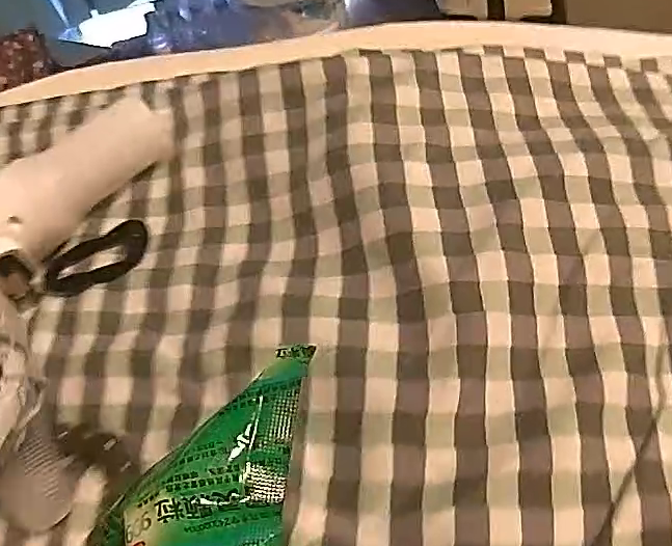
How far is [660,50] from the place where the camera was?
0.268 metres

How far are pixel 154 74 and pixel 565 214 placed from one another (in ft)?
0.681

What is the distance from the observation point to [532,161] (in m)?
0.217

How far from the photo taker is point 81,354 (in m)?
0.215

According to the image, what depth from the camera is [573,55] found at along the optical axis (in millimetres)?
260

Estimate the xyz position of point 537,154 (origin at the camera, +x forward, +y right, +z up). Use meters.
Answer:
(0.219, 0.072, 0.044)

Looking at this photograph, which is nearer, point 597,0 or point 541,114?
point 541,114

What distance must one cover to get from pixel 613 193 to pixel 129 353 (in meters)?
0.178

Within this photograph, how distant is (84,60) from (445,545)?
1.752 metres

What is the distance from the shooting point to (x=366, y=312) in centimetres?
20.1

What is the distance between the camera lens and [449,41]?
10.86 inches

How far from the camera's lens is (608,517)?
154 mm

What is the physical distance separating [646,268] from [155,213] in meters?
0.186

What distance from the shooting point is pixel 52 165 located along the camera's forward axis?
23.6cm

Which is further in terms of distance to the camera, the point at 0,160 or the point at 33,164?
the point at 0,160

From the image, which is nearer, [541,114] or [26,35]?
[541,114]

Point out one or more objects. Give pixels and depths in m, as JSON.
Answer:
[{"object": "grey-white checked bedspread", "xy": [609, 403], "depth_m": 0.174}, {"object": "green foil packet", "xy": [218, 530], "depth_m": 0.104}]

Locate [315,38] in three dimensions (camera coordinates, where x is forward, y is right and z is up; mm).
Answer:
(305, -5, 117)
